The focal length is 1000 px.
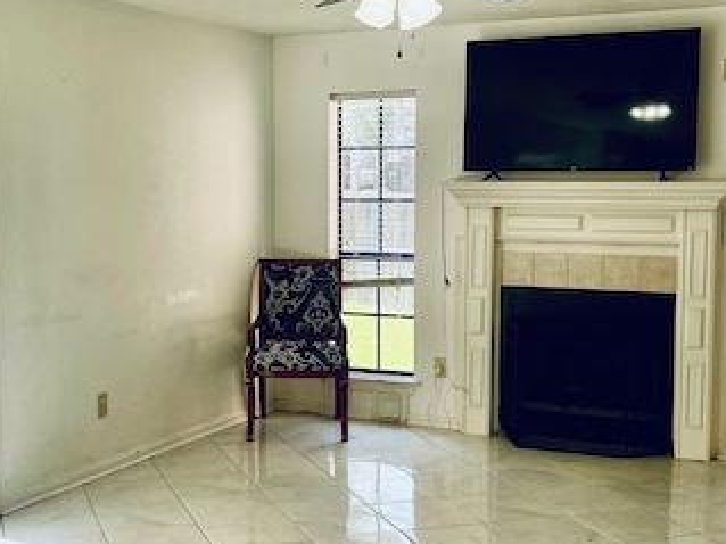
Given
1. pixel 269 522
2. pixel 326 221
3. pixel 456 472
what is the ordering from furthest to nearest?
pixel 326 221, pixel 456 472, pixel 269 522

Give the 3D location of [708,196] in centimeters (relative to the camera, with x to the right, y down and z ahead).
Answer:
(185, -40, 542)

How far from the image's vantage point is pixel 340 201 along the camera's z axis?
6.49m

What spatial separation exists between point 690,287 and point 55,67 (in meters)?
3.53

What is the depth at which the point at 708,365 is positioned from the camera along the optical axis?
553 centimetres

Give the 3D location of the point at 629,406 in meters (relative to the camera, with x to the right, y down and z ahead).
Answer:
(1.51, 0.76, 5.75)

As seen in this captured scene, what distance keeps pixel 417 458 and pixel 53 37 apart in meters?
2.91

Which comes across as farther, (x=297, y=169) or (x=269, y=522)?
(x=297, y=169)

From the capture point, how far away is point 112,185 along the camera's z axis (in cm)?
511

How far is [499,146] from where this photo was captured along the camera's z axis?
588 centimetres

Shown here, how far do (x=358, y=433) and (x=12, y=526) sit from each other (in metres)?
2.30

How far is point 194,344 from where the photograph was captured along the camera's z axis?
19.2ft

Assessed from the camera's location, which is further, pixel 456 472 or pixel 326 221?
pixel 326 221

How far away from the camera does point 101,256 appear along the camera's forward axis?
506 cm

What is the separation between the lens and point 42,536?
166 inches

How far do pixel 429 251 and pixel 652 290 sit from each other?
1341 mm

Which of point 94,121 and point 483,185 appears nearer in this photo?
point 94,121

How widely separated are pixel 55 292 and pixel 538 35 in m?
3.10

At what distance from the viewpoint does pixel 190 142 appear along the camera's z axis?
5724mm

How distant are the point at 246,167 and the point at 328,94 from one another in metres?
0.71

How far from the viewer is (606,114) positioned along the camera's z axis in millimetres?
5630

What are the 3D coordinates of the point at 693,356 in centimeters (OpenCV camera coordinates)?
(181, 46, 557)

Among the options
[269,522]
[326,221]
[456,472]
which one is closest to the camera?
[269,522]
